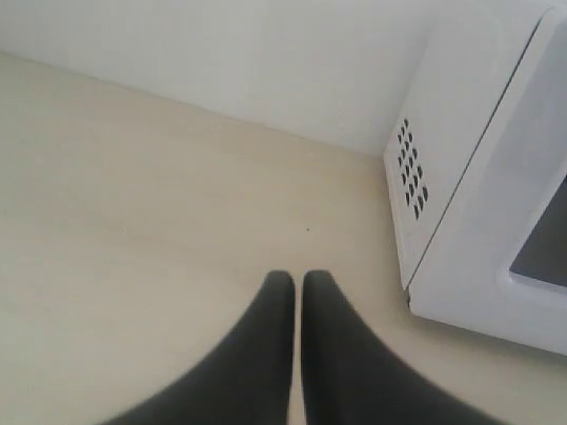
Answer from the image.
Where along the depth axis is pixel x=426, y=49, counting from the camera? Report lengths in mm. About 565 mm from the camera.
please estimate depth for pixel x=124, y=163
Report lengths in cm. About 52.2 cm.
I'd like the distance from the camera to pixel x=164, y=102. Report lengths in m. Looks like 0.663 m.
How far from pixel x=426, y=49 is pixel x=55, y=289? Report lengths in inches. Approximately 17.3 in.
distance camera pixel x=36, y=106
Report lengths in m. 0.575 m from the camera.
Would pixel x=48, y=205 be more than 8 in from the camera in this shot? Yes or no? Yes.
